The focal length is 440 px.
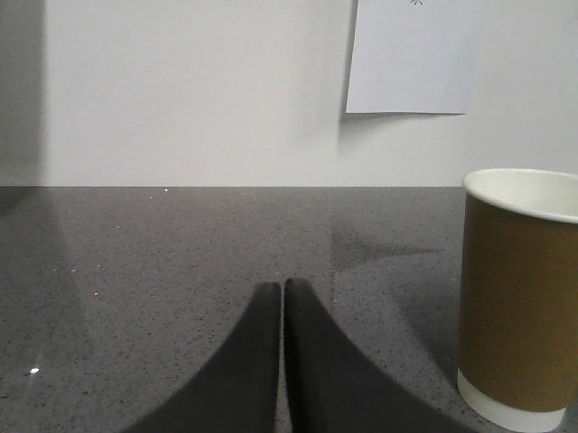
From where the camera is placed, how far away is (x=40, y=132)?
625mm

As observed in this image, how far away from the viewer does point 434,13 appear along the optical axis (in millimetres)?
598

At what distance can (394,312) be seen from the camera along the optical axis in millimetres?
355

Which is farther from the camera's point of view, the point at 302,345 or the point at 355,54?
the point at 355,54

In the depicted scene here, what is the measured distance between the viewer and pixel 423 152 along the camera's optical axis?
682mm

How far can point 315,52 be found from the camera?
0.620m

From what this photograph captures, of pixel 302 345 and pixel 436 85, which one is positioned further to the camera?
pixel 436 85

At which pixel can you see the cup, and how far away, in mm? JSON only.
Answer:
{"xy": [517, 307], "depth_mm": 219}

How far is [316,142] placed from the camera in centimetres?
66.5

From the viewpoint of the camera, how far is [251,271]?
0.406 meters

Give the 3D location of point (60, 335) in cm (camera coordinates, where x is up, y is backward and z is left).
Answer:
(-9.6, -31.1, 15.1)

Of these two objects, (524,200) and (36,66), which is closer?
(524,200)

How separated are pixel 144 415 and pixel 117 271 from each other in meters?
0.177

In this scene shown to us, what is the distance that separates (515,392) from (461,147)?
0.508 m

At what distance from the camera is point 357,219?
55.7 cm

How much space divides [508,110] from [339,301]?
479 mm

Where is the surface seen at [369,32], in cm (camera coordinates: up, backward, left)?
(22.0, -60.2, -12.1)

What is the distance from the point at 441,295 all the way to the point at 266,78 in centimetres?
38.5
